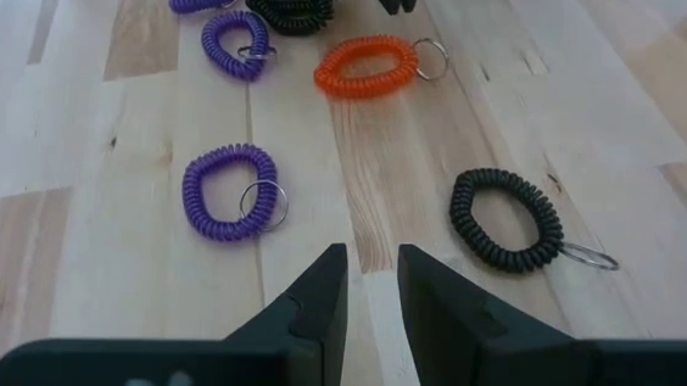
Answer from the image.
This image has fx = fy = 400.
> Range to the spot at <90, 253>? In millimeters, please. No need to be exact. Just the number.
184
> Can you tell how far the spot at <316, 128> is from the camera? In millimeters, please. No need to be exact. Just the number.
215
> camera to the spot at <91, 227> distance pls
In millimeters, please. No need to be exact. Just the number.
190
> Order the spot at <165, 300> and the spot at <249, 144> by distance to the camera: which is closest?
spot at <165, 300>
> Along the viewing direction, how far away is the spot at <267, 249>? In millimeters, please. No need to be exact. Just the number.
182
